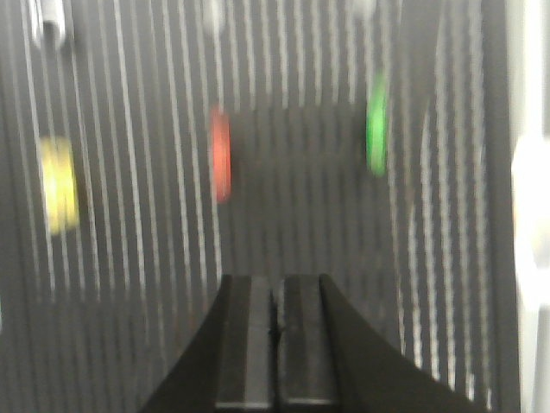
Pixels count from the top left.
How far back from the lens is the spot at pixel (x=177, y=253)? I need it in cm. Approximately 44.0 centimetres.
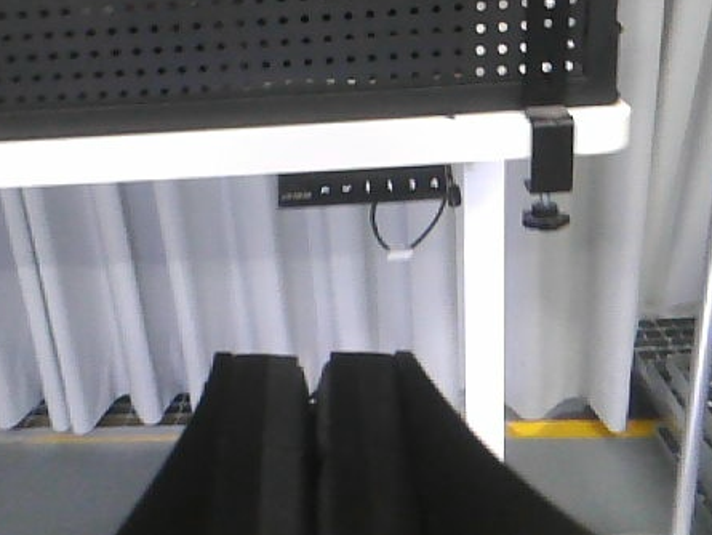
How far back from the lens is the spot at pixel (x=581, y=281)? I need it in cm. Approximately 148.8 centimetres.
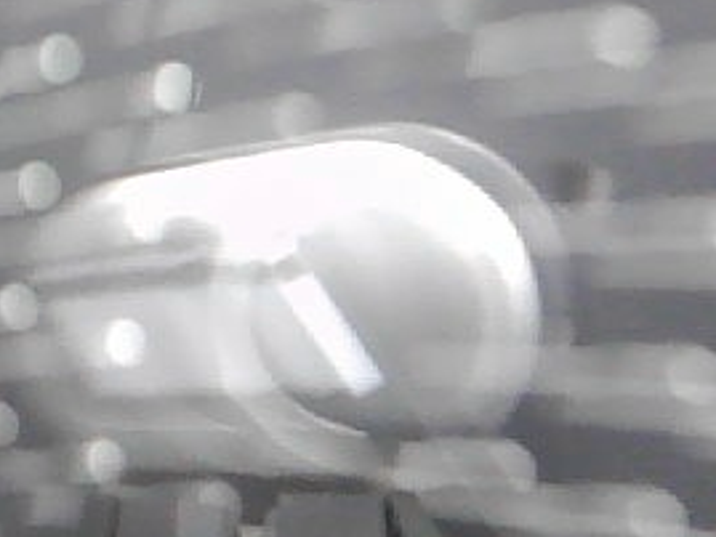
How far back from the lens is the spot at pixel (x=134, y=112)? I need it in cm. Approximately 17.5 centimetres.
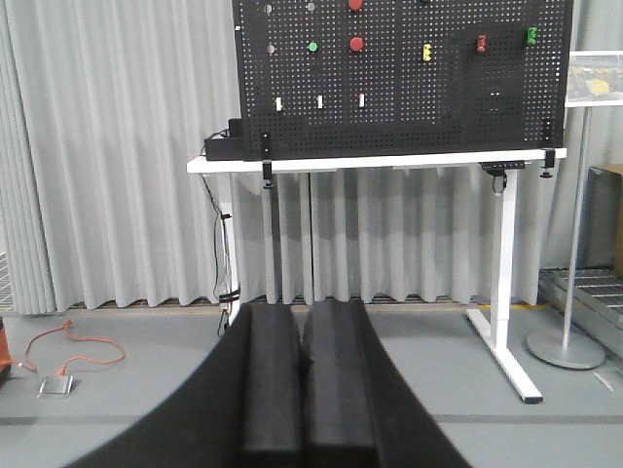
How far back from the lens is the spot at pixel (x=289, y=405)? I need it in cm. Approximately 8.3 centimetres.
